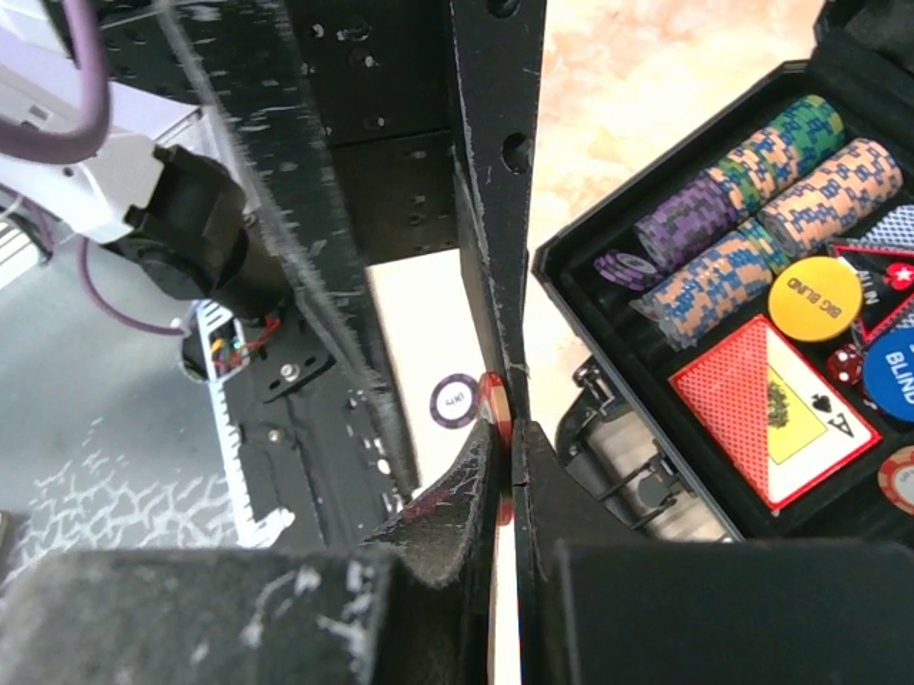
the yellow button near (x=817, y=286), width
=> Around 4.7 centimeters across.
